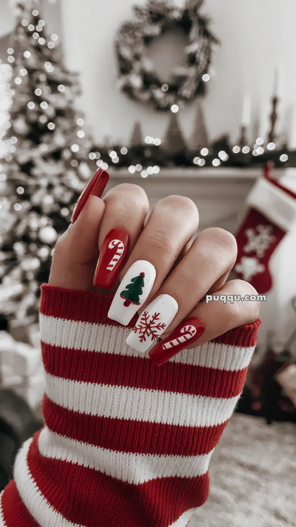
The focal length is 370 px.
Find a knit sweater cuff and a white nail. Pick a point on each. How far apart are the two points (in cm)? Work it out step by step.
Knit sweater cuff: at (101, 307), depth ≈ 15.5 cm
White nail: at (132, 291), depth ≈ 13.8 cm
Offset across the image ≈ 1.6 cm
Depth offset = 15.5 - 13.8 = 1.7 cm
Distance = √(offset across the image² + depth offset²) = √(1.6² + 1.7²) = 2.3 cm
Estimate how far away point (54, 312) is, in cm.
15.5
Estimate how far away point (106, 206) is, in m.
0.143
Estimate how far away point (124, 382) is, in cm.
15.7
